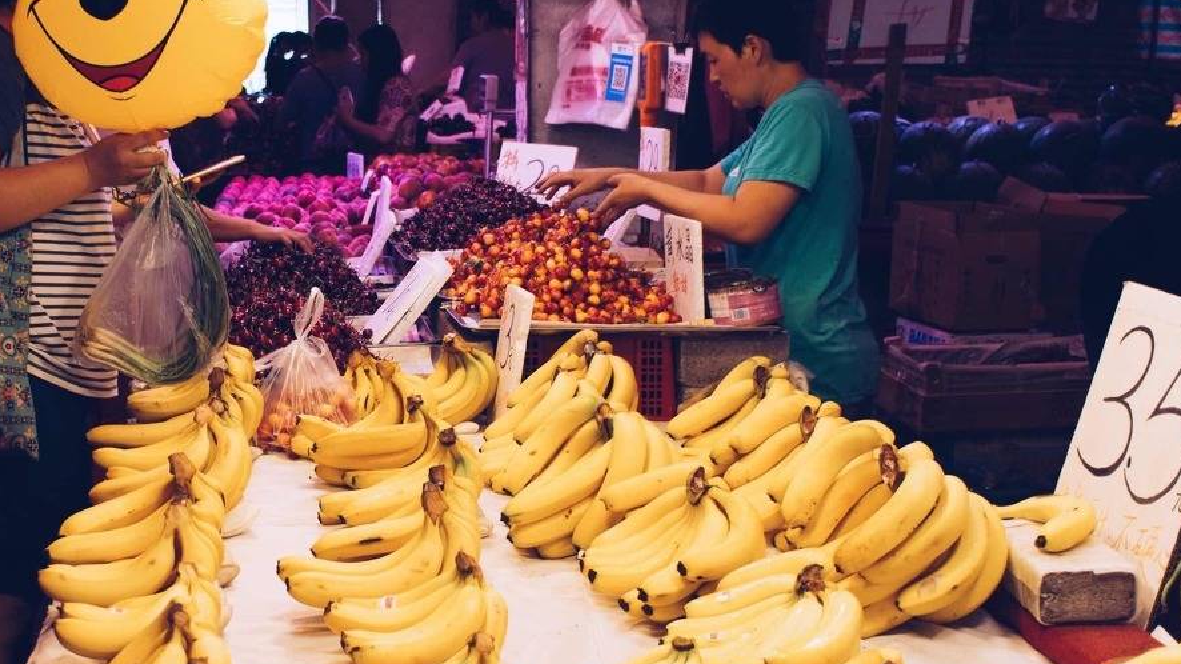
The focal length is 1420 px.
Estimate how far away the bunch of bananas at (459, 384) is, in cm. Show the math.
Edges: (478, 344), (444, 421)
True size ~ 21.3 cm
Apparent size = sqrt((478 - 444)**2 + (421 - 344)**2) = 84 px
Distance = focal length * true size / apparent size = 1420 * 21.3 / 84 = 360.1 cm
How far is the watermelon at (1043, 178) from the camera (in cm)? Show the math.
Edges: (1021, 167), (1069, 188)
True size ~ 31.0 cm
Apparent size = sqrt((1069 - 1021)**2 + (188 - 167)**2) = 52 px
Distance = focal length * true size / apparent size = 1420 * 31.0 / 52 = 846.5 cm
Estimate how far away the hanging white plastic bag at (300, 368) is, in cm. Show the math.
Edges: (318, 289), (263, 446)
True size ~ 39.7 cm
Apparent size = sqrt((318 - 263)**2 + (446 - 289)**2) = 166 px
Distance = focal length * true size / apparent size = 1420 * 39.7 / 166 = 339.6 cm
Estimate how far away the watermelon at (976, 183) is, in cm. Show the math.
Edges: (949, 180), (1003, 180)
True size ~ 32.9 cm
Apparent size = 1003 - 949 = 54 px
Distance = focal length * true size / apparent size = 1420 * 32.9 / 54 = 865.1 cm
